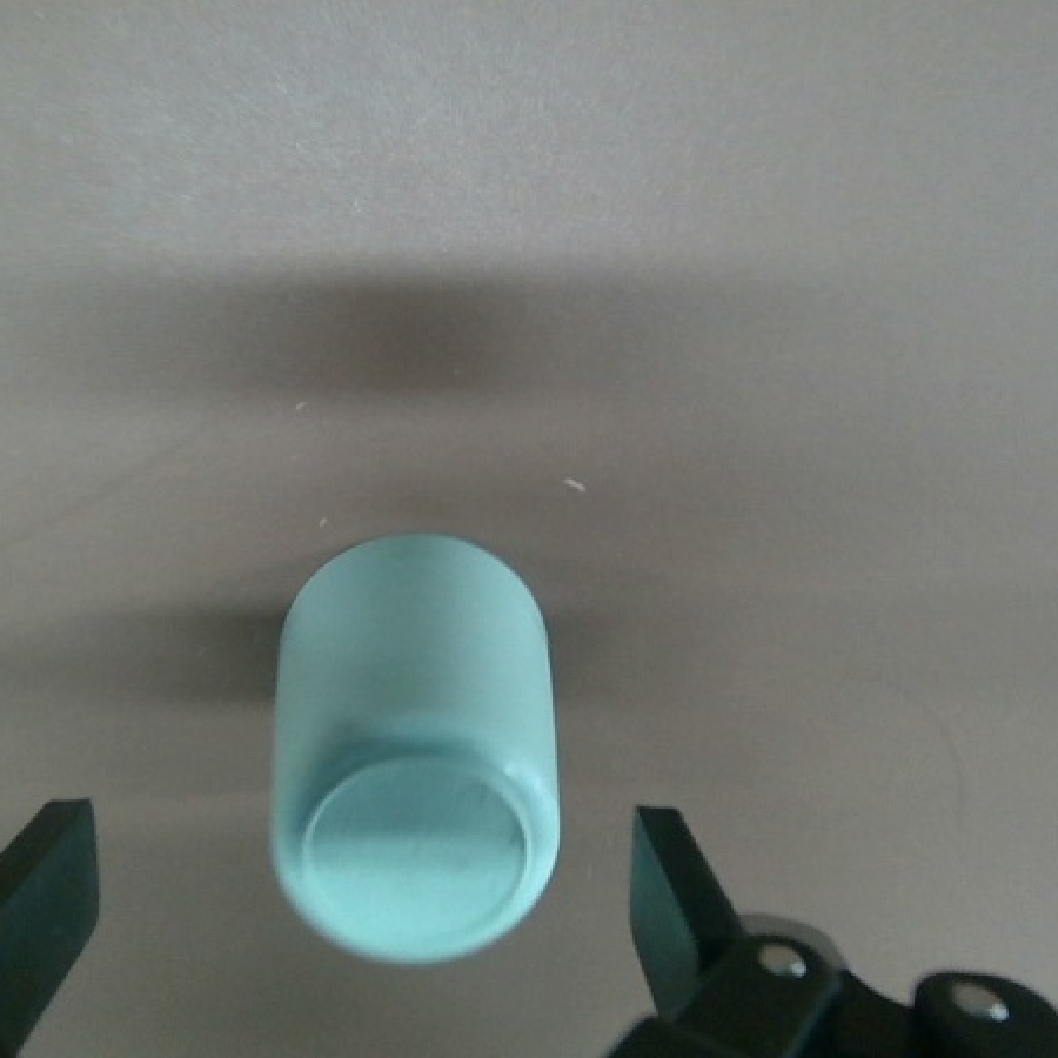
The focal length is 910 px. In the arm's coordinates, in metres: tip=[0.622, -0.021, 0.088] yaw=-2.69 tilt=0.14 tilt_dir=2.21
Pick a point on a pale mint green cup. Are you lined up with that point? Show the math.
Pale mint green cup: pixel (414, 774)
Going straight down, the gripper lands at: (374, 811)
Offset right in the image ≈ 0.008 m
Offset up in the image ≈ 0.007 m
Image right, in the arm's axes = (cos(yaw), sin(yaw)) = (cos(-2.69), sin(-2.69)) = (-0.900, -0.436)
Image up, in the arm's axes = (-sin(yaw), cos(yaw)) = (0.436, -0.900)
Move = offset right * image right + offset up * image up = 0.008 * (-0.900, -0.436) + 0.007 * (0.436, -0.900) = (-0.004, -0.010) m
Target = tip + move = (0.622, -0.021) + (-0.004, -0.010) = (0.618, -0.031) m
Distance to move = sqrt((-0.004)^2 + (-0.010)^2) = 0.011 m
Lined up (within 0.02 m)? 0.011 < 0.02, so yes
